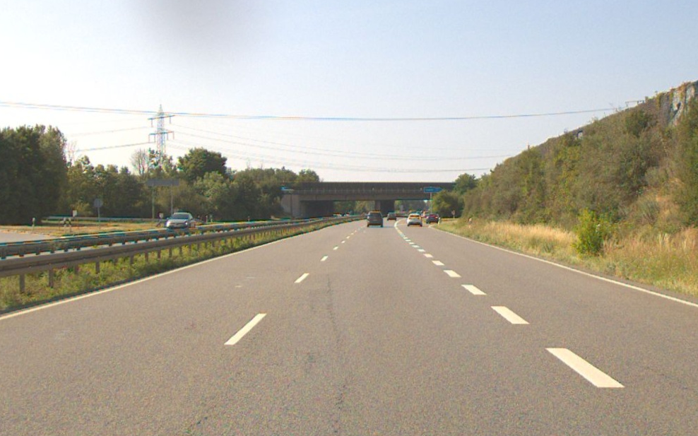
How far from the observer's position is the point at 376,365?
1171cm

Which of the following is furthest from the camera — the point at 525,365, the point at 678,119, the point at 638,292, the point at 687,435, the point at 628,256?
the point at 678,119

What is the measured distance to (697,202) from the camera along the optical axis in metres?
35.5

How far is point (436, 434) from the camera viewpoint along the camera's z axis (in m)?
8.03

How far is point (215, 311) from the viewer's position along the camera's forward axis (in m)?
18.2

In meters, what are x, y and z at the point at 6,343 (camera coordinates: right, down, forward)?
(-4.15, 1.45, 14.04)

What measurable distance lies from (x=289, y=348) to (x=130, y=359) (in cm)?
184

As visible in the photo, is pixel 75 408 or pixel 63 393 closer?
pixel 75 408

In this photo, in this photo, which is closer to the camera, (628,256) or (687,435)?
(687,435)

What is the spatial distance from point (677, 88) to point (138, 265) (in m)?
31.9

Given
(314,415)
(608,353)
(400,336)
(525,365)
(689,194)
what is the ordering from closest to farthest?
(314,415)
(525,365)
(608,353)
(400,336)
(689,194)

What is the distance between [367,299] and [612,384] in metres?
10.6

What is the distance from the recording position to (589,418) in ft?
28.4

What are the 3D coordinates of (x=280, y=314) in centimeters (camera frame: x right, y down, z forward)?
(-105, 142, 1761)

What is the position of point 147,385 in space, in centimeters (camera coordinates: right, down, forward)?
(-181, 144, 1040)

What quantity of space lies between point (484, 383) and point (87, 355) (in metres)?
4.68

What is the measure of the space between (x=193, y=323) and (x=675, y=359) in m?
6.93

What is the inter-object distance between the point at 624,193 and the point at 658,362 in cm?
3813

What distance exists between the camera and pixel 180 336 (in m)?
14.5

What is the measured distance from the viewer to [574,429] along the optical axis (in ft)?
26.9

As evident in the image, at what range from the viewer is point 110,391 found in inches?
395

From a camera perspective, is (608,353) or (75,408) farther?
(608,353)

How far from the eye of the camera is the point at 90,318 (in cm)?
1725
